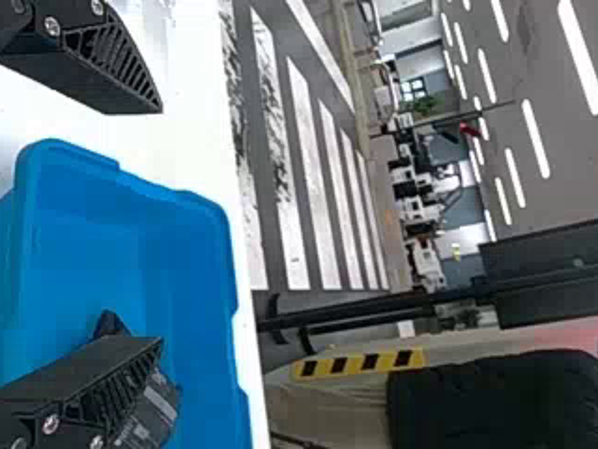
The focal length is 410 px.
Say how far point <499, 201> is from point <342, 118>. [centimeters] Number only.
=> 293.8
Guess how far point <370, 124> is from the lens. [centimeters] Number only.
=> 724.2
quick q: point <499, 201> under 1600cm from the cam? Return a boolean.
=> True
